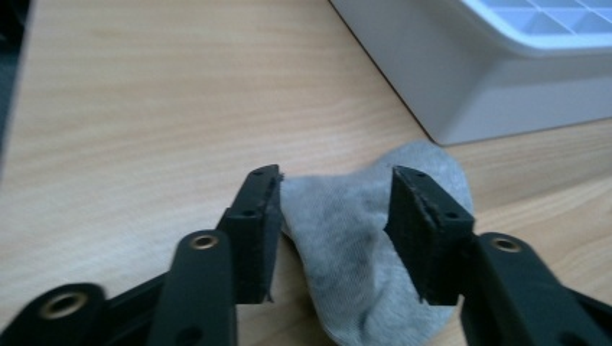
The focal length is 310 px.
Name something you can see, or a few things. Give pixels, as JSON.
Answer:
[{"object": "sock", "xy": [368, 238]}, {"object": "tray", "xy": [462, 71]}]

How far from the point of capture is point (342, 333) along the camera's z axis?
5.86 inches

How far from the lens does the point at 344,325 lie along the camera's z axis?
0.15 meters

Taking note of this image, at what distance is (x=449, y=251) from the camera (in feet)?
0.25
